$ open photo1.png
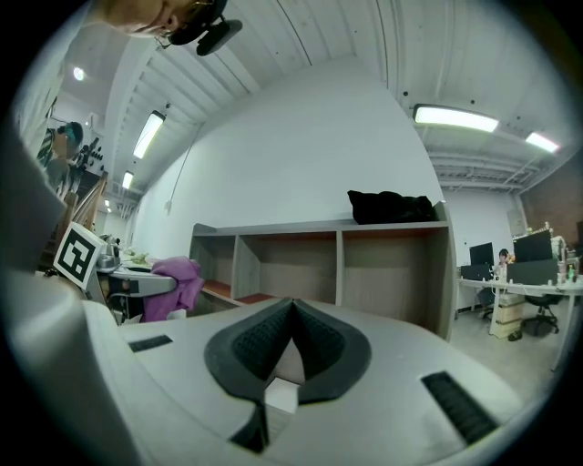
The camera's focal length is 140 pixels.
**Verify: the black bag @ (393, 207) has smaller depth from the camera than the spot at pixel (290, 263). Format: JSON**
{"answer": true}

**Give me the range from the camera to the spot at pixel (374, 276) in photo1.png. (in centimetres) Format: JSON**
{"answer_cm": 35.2}

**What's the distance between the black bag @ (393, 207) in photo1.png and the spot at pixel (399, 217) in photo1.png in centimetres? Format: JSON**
{"answer_cm": 3.2}

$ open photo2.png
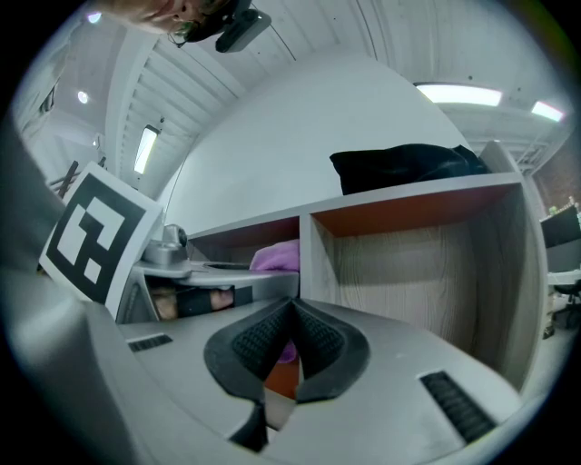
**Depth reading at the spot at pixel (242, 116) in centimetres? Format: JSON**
{"answer_cm": 68.7}

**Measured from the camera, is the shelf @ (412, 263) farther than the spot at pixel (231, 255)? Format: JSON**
{"answer": false}

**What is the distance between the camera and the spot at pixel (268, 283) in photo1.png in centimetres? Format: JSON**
{"answer_cm": 48.5}

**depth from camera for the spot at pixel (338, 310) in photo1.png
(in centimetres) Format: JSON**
{"answer_cm": 8.2}

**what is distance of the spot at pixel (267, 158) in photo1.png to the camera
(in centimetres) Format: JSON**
{"answer_cm": 63.9}

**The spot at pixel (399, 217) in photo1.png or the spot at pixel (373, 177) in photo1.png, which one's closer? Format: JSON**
{"answer": "spot at pixel (399, 217) in photo1.png"}

